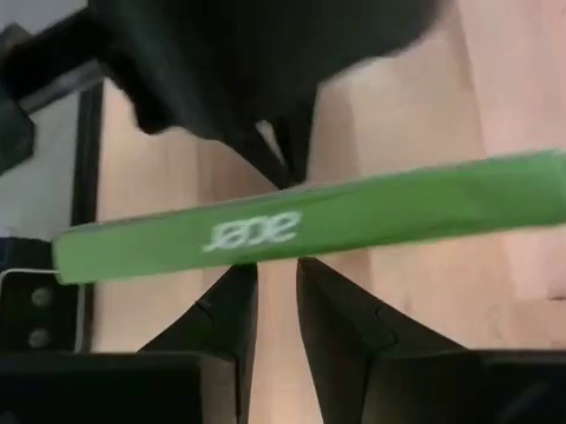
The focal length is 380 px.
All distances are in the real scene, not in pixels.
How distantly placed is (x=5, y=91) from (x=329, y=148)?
0.116m

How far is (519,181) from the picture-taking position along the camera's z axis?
7.3 centimetres

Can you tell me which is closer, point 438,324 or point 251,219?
point 251,219

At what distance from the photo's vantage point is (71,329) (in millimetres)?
168

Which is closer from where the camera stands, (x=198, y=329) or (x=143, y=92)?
(x=198, y=329)

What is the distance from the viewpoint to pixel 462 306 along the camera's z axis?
13.9 centimetres

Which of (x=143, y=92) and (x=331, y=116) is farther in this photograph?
(x=331, y=116)

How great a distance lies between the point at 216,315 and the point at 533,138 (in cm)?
13.2

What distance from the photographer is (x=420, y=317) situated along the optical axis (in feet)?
0.466

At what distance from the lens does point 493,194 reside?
0.074 meters

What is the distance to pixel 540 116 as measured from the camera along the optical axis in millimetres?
144

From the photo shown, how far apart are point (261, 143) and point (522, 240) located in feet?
0.313

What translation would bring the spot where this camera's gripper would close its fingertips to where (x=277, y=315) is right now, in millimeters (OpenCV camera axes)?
(-3, 23, 48)

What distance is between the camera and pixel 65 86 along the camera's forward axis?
10.5cm

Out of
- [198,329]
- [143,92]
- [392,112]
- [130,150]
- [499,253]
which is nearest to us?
[198,329]

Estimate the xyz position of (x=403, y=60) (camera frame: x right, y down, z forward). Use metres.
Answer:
(0.049, -0.062, 0.162)

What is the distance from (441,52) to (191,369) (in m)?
0.163

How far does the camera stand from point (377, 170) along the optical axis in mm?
157

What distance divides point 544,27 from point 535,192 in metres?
0.112

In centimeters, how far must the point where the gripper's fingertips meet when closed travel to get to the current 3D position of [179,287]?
8.1

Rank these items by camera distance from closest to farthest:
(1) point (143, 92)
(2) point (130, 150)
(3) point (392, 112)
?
1. (1) point (143, 92)
2. (3) point (392, 112)
3. (2) point (130, 150)

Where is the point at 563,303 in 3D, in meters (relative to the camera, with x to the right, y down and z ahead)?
(0.089, 0.029, 0.131)

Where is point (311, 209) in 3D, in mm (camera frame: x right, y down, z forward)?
(6, -1, 79)

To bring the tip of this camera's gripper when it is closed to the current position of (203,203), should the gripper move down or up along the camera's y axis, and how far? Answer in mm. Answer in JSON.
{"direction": "up", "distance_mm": 23}

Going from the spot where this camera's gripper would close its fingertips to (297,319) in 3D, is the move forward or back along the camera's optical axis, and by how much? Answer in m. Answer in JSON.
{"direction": "forward", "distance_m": 0.045}

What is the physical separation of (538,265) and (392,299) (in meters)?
0.048

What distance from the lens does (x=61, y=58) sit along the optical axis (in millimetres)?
102
